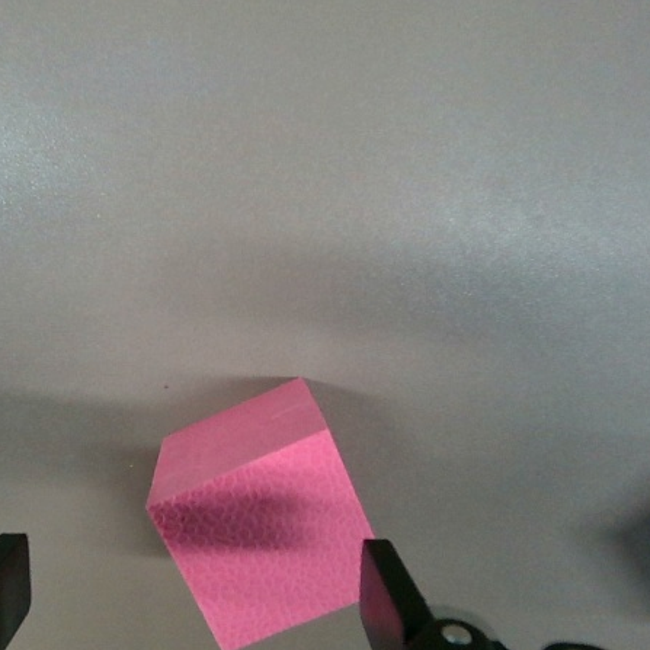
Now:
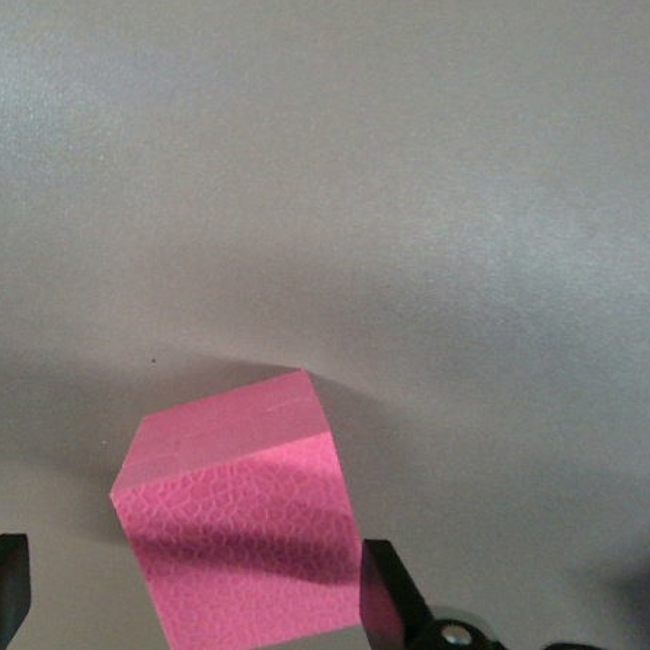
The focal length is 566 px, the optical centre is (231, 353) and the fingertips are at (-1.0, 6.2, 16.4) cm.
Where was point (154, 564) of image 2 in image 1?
[192, 564]
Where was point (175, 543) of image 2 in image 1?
[207, 543]
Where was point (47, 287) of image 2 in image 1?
[64, 334]
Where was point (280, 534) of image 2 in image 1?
[298, 523]
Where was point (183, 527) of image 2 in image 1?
[213, 528]
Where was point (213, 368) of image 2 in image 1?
[219, 387]
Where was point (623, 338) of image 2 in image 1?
[580, 311]
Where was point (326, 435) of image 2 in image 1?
[325, 432]
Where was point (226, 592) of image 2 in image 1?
[257, 581]
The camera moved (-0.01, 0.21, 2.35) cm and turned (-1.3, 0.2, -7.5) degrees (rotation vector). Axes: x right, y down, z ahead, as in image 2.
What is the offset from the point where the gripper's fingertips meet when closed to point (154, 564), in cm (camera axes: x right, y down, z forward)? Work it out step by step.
In image 1: (192, 564)
Lens distortion: small
Corrected for the turn = (192, 564) rotated by (1.3, -0.2, 7.5) degrees = (164, 543)
Parallax in y = 543 - 564 = -21 px
Pixels from centre = 543 - 353 = 190 px
Depth = (focal length * move down - pixels from centre * move ahead) / parallax = (566 * 0.21 - 190 * 2.35) / (-21) = (118.86 - 446.5) / (-21) = -327.64 / (-21) = 15.6 cm
Right of the camera = (x - centre x) * depth / focal length = (154 - 231) * 15.6 / 566 = -2.1 cm
Down from the camera = (y - centre y) * depth / focal length = (564 - 353) * 15.6 / 566 = 5.8 cm
Offset = (right, down, depth) - fingertips = (-2.1, 5.8, 15.6) - (-1.0, 6.2, 16.4) = (-1.1, -0.4, -0.8) cm
Between the fingers? yes
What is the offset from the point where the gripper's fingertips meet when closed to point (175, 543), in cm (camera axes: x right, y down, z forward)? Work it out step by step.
In image 1: (207, 543)
Lens distortion: small
Corrected for the turn = (207, 543) rotated by (1.3, -0.2, 7.5) degrees = (182, 524)
Parallax in y = 524 - 543 = -19 px
Pixels from centre = 524 - 353 = 171 px
Depth = (focal length * move down - pixels from centre * move ahead) / parallax = (566 * 0.21 - 171 * 2.35) / (-19) = (118.86 - 401.85) / (-19) = -282.99 / (-19) = 14.9 cm
Right of the camera = (x - centre x) * depth / focal length = (175 - 231) * 14.9 / 566 = -1.5 cm
Down from the camera = (y - centre y) * depth / focal length = (543 - 353) * 14.9 / 566 = 5.0 cm
Offset = (right, down, depth) - fingertips = (-1.5, 5.0, 14.9) - (-1.0, 6.2, 16.4) = (-0.5, -1.2, -1.5) cm
Between the fingers? maybe
